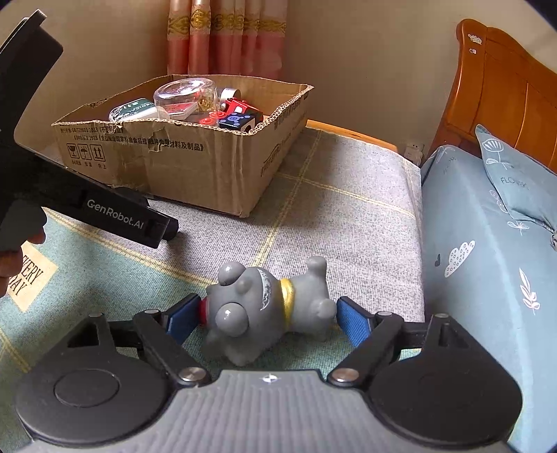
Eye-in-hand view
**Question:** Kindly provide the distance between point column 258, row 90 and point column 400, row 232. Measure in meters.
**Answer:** 0.294 m

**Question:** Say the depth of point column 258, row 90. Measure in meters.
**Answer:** 0.354 m

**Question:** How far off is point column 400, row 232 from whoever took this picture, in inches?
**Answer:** 9.0 in

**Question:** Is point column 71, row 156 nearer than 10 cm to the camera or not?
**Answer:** No

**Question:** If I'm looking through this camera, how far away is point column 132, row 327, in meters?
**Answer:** 0.085 m

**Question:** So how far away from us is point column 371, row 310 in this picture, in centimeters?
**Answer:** 16.9 cm

